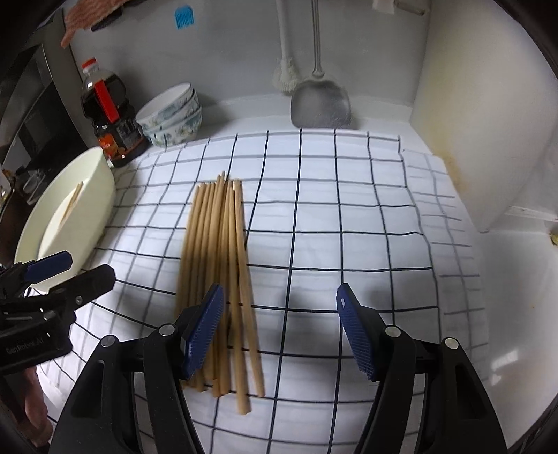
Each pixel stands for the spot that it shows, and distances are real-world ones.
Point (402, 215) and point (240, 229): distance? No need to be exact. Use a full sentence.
The distance separating point (402, 215) and point (240, 229) is roughly 176 millimetres.
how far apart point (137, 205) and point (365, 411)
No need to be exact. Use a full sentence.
The real-world distance between point (137, 205) and point (365, 411) is approximately 367 millimetres.
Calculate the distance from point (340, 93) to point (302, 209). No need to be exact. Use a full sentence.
The real-world distance between point (340, 93) and point (302, 209) is approximately 197 millimetres.
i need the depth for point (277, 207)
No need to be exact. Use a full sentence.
From the lens, point (277, 207) is about 235 millimetres away.
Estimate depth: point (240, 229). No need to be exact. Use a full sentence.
Relative to the camera, point (240, 229) sits at a depth of 221 millimetres.
